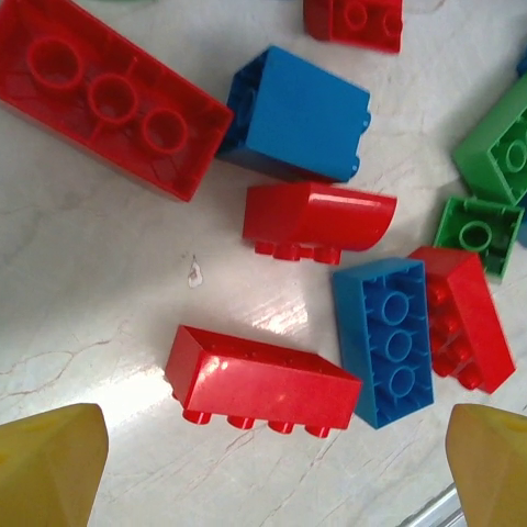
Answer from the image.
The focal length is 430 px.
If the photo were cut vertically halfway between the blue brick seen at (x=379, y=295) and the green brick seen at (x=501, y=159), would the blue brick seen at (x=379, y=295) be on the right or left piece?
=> left
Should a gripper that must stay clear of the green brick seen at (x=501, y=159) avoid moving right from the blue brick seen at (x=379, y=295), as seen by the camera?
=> yes
